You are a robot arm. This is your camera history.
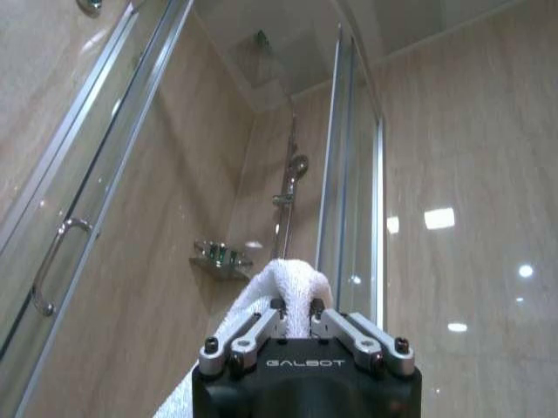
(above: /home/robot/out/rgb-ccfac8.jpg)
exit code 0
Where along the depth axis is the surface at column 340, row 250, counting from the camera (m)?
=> 0.78 m.
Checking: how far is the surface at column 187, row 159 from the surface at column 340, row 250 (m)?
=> 0.95 m.
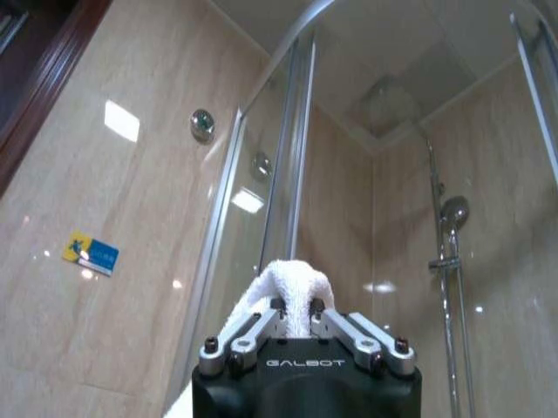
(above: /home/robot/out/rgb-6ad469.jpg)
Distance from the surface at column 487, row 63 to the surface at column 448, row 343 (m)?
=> 0.89 m.
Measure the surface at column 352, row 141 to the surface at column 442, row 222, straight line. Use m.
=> 0.62 m.
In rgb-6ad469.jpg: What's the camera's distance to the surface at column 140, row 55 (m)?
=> 1.03 m.
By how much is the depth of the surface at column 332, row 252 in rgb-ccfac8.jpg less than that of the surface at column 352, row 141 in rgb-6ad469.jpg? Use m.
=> 0.85 m.
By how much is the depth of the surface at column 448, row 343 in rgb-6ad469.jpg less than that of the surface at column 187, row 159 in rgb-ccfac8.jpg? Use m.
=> 0.40 m.
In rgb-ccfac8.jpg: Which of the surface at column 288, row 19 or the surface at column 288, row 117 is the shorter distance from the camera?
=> The surface at column 288, row 19.
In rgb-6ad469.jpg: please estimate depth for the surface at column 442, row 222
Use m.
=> 1.18 m.
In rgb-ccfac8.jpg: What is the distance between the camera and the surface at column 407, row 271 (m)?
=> 1.06 m.
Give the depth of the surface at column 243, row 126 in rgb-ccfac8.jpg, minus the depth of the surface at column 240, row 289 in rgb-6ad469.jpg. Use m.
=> 0.92 m.
